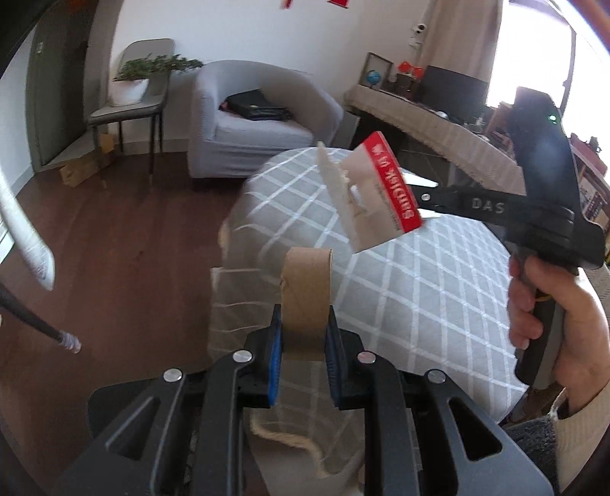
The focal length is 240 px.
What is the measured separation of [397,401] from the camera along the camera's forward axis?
0.056 meters

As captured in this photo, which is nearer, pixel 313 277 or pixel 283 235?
pixel 313 277

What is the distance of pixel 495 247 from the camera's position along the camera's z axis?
33.7 centimetres

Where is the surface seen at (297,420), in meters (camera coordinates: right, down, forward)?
(-0.006, 0.162, 0.185)

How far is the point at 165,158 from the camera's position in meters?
1.262

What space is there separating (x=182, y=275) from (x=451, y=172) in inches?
54.12

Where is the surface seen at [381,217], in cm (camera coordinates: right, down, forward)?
(4.9, -2.2, 14.2)

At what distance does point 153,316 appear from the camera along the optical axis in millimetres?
590

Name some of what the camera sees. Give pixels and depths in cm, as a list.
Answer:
- checked table [438, 290]: 20.1 cm
- brown cardboard tube [306, 296]: 10.6 cm

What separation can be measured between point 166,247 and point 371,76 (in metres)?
1.720

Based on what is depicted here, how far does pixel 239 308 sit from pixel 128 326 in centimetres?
57.1

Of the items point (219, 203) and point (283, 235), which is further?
point (219, 203)

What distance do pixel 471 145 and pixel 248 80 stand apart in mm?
1261

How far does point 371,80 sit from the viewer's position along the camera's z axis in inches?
52.51

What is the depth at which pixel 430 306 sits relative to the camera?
180 millimetres

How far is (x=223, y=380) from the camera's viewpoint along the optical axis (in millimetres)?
64

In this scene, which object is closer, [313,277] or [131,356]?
[313,277]

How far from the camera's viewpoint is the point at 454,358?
0.145 m
